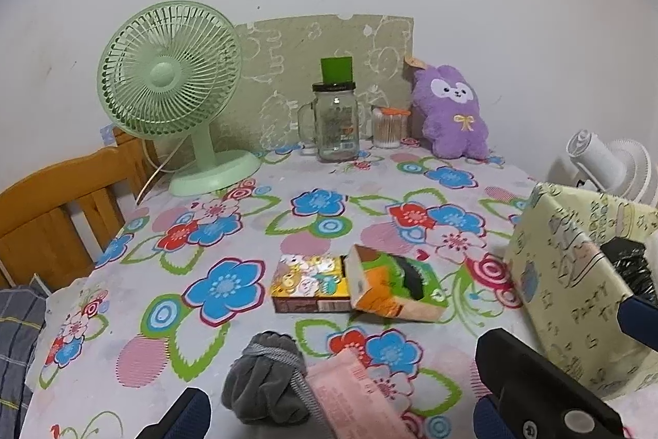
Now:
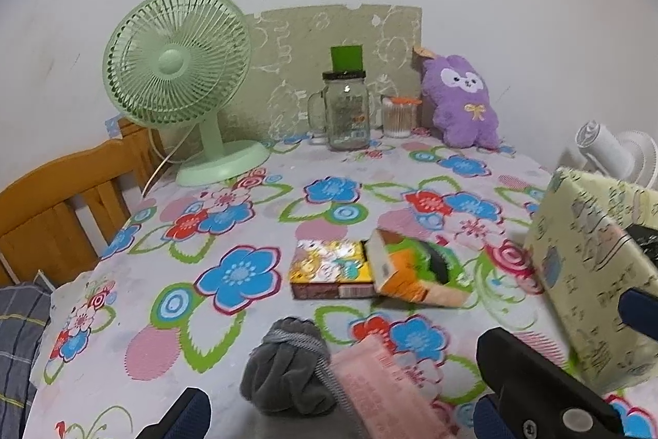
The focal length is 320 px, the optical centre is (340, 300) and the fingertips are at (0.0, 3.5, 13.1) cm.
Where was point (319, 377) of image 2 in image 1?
[293, 389]
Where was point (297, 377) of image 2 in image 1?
[272, 388]
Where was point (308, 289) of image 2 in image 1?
[288, 303]
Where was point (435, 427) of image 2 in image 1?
[404, 438]
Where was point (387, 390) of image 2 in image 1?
[359, 401]
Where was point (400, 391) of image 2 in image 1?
[371, 403]
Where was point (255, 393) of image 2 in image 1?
[234, 403]
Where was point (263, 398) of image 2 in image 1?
[241, 408]
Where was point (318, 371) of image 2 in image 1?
[293, 383]
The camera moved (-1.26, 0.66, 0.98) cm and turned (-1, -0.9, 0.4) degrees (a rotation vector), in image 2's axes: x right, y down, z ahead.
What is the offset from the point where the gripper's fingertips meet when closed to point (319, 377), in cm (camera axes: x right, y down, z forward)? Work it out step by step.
In image 1: (293, 389)
Lens distortion: small
Without the rotation = (293, 389) rotated by (1, 0.9, -0.4) degrees = (299, 383)
Parallax in x = 299 - 319 = -20 px
Pixels from centre = 299 - 340 = -41 px
Depth = (focal length * move right - pixels from centre * move ahead) / parallax = (320 * (-1.26) - (-41) * 0.98) / (-20) = (-403.2 - (-40.18)) / (-20) = -363.02 / (-20) = 18.2 cm
Right of the camera = (x - centre x) * depth / focal length = (319 - 340) * 18.2 / 320 = -1.2 cm
Down from the camera = (y - centre y) * depth / focal length = (377 - 300) * 18.2 / 320 = 4.4 cm
From the fingertips = (right, down, depth) - fingertips = (-1.2, 4.4, 18.2) - (0.0, 3.5, 13.1) = (-1.2, 0.9, 5.1) cm
Between the fingers? no
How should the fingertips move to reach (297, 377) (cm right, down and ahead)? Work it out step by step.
In image 1: (272, 388)
Lens distortion: too large to triangulate
Depth ≈ 16.6 cm
Right of the camera = (x - centre x) * depth / focal length = (297 - 340) * 16.6 / 320 = -2.2 cm
Down from the camera = (y - centre y) * depth / focal length = (377 - 300) * 16.6 / 320 = 4.0 cm
From the fingertips = (right, down, depth) - fingertips = (-2.2, 4.0, 16.6) - (0.0, 3.5, 13.1) = (-2.2, 0.5, 3.5) cm
Between the fingers? no
